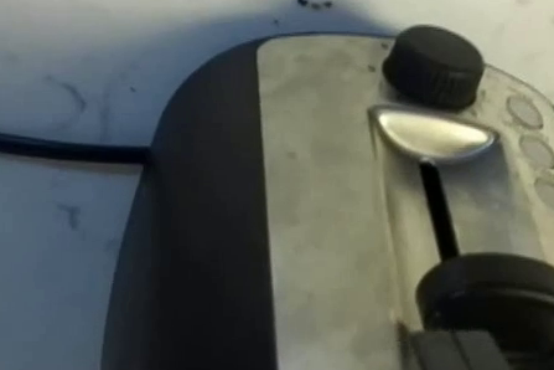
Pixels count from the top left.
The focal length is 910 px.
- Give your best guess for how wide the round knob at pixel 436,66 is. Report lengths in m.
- 0.027 m.
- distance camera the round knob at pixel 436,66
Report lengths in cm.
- 25.2 cm.
